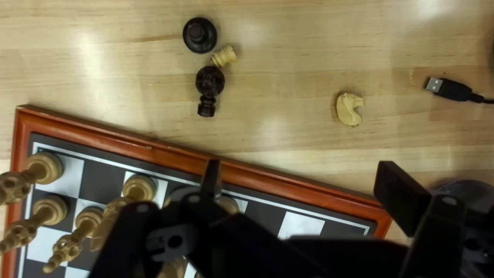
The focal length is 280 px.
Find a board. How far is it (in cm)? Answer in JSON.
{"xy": [77, 133], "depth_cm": 26.0}
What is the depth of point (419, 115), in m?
0.28
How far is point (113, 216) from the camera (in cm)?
21.0
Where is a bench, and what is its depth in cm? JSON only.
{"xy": [293, 46], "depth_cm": 26.0}
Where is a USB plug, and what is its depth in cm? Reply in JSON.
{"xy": [449, 88], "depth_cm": 26.5}
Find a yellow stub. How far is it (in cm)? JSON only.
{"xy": [224, 56], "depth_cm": 24.9}
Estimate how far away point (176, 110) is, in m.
0.27
